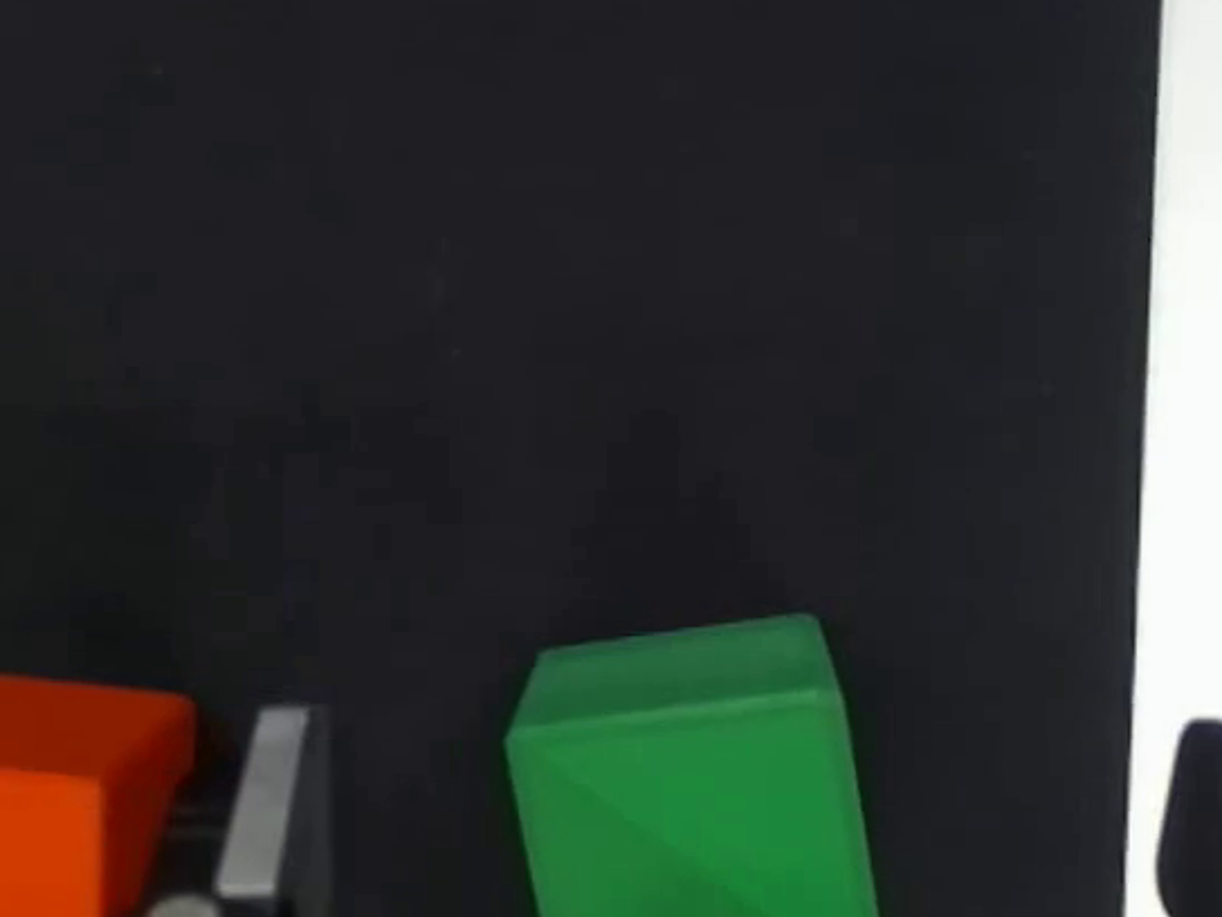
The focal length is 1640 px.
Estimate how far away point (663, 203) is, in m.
0.275
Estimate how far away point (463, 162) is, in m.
0.278
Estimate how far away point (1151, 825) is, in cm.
28.8
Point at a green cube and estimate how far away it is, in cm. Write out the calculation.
Position in the image: (688, 794)
Edges: (526, 853), (860, 805)
Size in the image = sqrt((860 - 526)^2 + (853 - 805)^2) = 337 px
Physical size ≈ 4.9 cm
Distance from the camera = focal length * physical size / size in the image = 1640 * 4.9 / 337 = 23.8 cm
